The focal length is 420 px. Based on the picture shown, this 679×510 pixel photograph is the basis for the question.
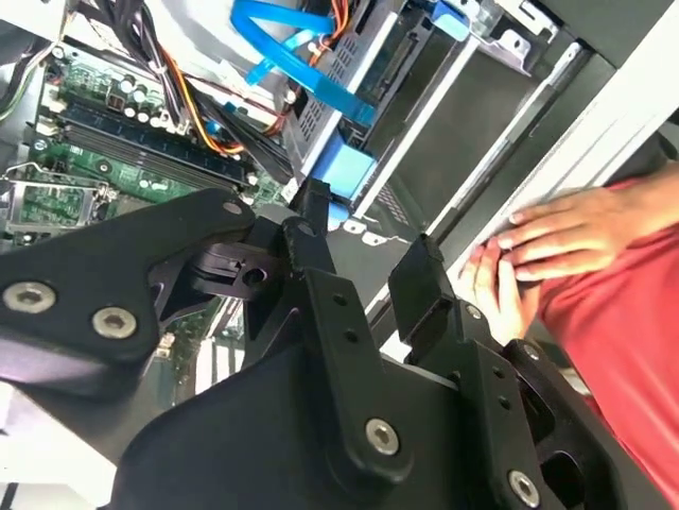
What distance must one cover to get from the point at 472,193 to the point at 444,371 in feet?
0.505

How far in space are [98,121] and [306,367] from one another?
0.949 feet

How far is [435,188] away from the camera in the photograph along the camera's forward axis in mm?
284

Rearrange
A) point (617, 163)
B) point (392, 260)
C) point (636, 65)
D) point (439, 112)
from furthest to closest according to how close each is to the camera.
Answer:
point (617, 163) > point (636, 65) > point (439, 112) > point (392, 260)

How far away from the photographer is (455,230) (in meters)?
0.240

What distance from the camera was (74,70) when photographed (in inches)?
11.23

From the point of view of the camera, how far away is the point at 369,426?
2.48 inches

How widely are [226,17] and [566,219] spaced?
1.267 feet

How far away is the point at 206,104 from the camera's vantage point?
269mm

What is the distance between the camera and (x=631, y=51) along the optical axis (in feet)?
0.637

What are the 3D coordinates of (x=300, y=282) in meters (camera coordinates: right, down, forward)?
(-0.008, 0.006, 0.090)

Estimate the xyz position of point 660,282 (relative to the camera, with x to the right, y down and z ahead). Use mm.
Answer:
(504, 45, 649)

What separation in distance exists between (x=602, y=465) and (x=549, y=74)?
0.176 meters

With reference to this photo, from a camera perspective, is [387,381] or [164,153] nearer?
[387,381]

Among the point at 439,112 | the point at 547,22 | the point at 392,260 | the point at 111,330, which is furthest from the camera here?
the point at 439,112

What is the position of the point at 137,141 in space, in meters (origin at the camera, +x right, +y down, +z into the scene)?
(-0.142, -0.079, 0.296)

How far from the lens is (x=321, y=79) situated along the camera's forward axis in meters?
0.159

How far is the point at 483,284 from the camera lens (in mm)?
496

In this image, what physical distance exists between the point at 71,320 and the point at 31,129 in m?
0.325

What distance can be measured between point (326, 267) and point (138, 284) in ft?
0.146

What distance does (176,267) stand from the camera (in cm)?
8.6

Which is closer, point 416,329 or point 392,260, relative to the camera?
point 416,329

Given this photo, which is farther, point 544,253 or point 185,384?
point 544,253
